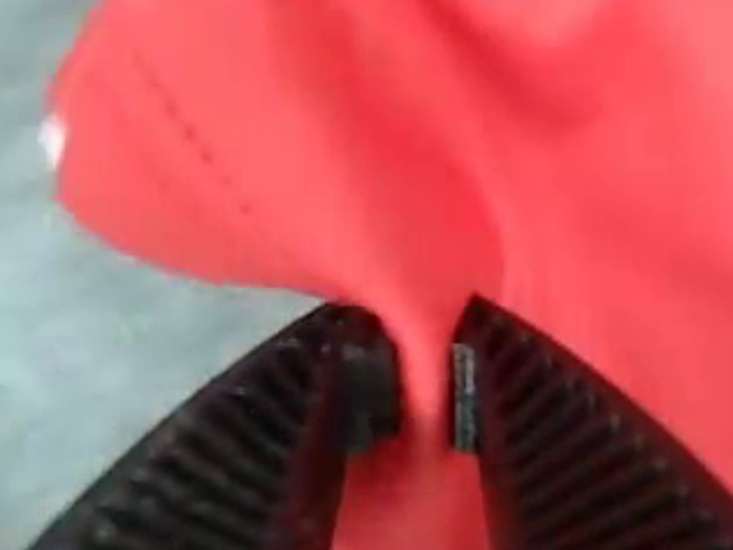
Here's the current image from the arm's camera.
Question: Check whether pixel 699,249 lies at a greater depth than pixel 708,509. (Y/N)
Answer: Y.

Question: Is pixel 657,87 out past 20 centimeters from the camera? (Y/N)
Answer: N.

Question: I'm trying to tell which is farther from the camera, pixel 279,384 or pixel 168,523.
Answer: Pixel 279,384.

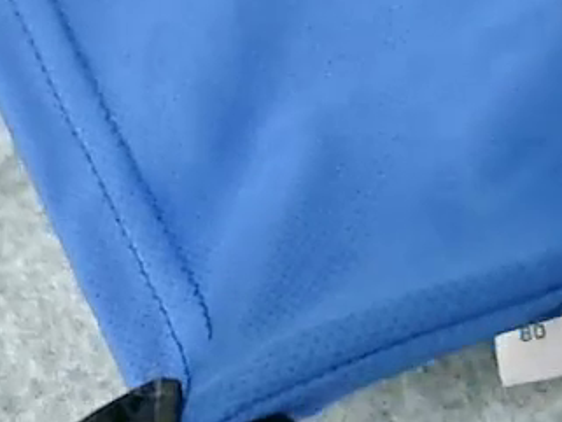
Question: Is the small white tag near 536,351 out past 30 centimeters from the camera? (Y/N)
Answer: N.

